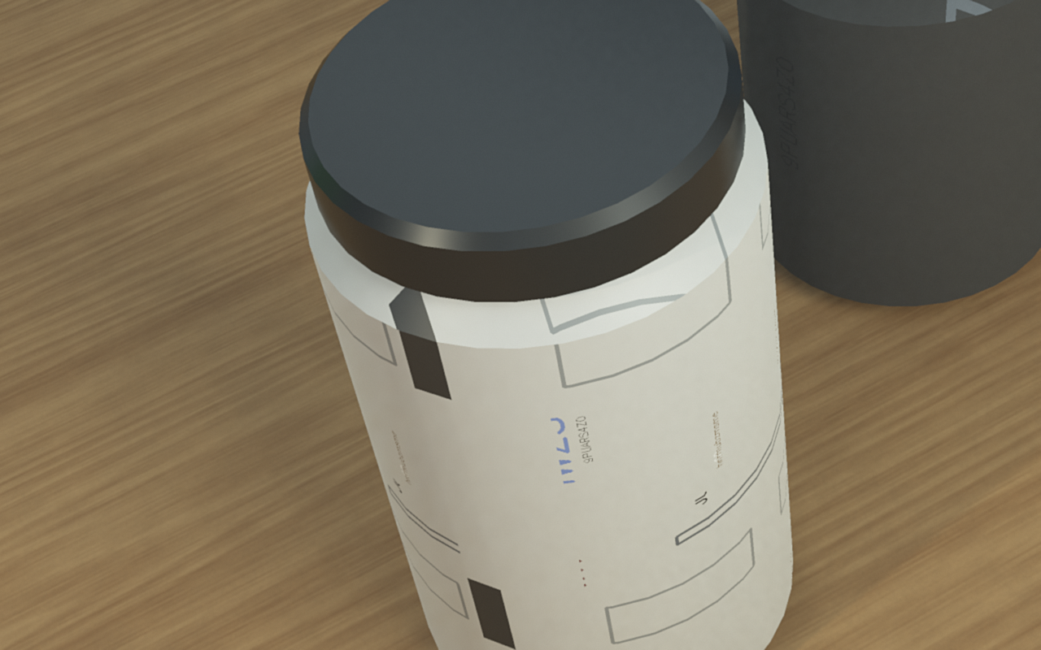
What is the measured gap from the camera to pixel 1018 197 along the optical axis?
1.381 ft

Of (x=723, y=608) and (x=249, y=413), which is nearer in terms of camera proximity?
(x=723, y=608)

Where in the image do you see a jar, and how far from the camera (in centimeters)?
(559, 317), 29.1 centimeters

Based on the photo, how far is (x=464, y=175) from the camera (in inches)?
11.44

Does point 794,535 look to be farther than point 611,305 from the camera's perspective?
Yes

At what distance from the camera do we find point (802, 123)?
0.409 metres

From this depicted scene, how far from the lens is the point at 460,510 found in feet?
1.081

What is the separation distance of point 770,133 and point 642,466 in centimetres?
12.9

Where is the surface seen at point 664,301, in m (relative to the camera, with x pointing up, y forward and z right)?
(0.004, 0.293, 0.022)

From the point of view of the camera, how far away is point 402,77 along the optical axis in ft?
1.013

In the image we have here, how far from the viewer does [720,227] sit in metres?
0.299

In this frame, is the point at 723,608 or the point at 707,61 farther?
the point at 723,608

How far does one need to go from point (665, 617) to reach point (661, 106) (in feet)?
0.337

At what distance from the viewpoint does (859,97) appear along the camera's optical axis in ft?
1.293

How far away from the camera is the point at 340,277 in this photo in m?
0.306

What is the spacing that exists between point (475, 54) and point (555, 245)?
0.149ft

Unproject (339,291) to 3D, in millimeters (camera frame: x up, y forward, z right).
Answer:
(5, 306, -29)

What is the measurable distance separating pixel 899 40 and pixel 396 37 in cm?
11.6
